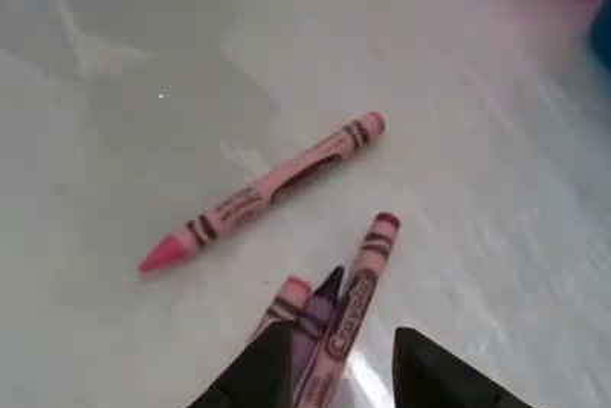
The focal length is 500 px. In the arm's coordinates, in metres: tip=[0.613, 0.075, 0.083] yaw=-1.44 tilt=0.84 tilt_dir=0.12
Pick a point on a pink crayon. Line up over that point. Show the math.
Pink crayon: at (287, 303)
Where the gripper would land: (329, 393)
Error right in the picture ≈ -0.012 m
Error up in the picture ≈ 0.028 m
Picture right, in the arm's axes = (cos(yaw), sin(yaw)) = (cos(-1.44), sin(-1.44)) = (0.130, -0.991)
Picture up, in the arm's axes = (-sin(yaw), cos(yaw)) = (0.991, 0.130)
Move = error right · picture right + error up · picture up = -0.012 · (0.130, -0.991) + 0.028 · (0.991, 0.130) = (0.026, 0.016) m
Target = tip + move = (0.613, 0.075) + (0.026, 0.016) = (0.639, 0.091) m
Distance to move = √(0.026² + 0.016²) = 0.031 m
Already lined up (within 0.02 m)? 0.031 ≥ 0.02, so no
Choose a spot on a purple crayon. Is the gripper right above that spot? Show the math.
Purple crayon: at (315, 317)
Where the gripper would land: (329, 393)
Error right in the picture ≈ -0.004 m
Error up in the picture ≈ 0.024 m
Picture right, in the arm's axes = (cos(yaw), sin(yaw)) = (cos(-1.44), sin(-1.44)) = (0.130, -0.991)
Picture up, in the arm's axes = (-sin(yaw), cos(yaw)) = (0.991, 0.130)
Move = error right · picture right + error up · picture up = -0.004 · (0.130, -0.991) + 0.024 · (0.991, 0.130) = (0.023, 0.007) m
Target = tip + move = (0.613, 0.075) + (0.023, 0.007) = (0.636, 0.082) m
Distance to move = √(0.023² + 0.007²) = 0.024 m
Lined up (within 0.02 m)? 0.024 ≥ 0.02, so no
